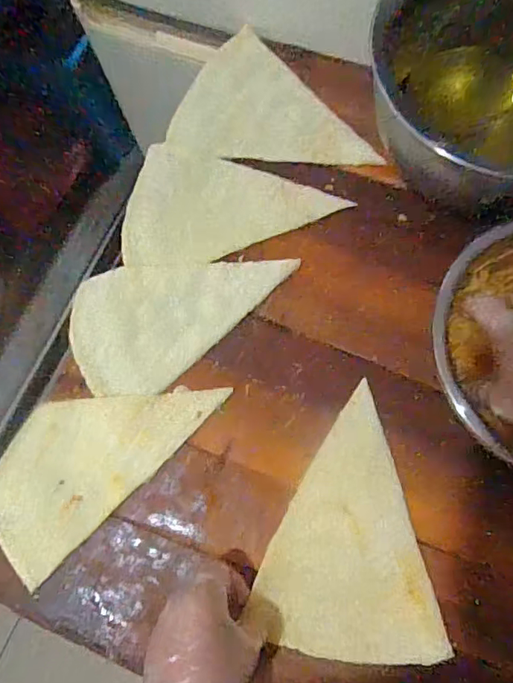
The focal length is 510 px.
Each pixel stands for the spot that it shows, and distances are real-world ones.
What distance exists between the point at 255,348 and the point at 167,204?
7.54 inches

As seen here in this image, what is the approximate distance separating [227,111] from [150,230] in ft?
0.571

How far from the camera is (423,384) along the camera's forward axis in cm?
49.2

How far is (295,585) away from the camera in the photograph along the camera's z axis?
0.469 meters

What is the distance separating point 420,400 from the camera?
489 millimetres

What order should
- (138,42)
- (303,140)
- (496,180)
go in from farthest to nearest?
(138,42) → (303,140) → (496,180)

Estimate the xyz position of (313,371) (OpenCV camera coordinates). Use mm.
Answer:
(58, 31, 521)

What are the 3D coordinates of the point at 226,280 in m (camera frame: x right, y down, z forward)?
(-0.032, -0.066, 0.548)

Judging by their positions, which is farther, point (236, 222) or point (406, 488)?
point (236, 222)

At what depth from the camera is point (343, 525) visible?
48.2 centimetres

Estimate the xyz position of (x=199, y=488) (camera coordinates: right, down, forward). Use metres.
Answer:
(-0.055, 0.143, 0.498)

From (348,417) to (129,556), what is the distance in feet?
0.808

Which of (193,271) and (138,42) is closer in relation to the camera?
(193,271)

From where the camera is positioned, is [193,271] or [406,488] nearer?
[406,488]

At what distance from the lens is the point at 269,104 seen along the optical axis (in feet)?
1.975

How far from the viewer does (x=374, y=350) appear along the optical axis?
51.5 cm

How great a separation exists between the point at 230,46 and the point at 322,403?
0.454m

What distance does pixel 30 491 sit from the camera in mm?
497

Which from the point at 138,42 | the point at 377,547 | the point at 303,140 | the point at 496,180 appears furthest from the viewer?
the point at 138,42

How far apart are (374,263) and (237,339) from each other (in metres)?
0.166

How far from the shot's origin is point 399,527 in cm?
47.0

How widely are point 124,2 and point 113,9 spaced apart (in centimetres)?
2.5

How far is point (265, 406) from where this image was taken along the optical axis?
20.29 inches
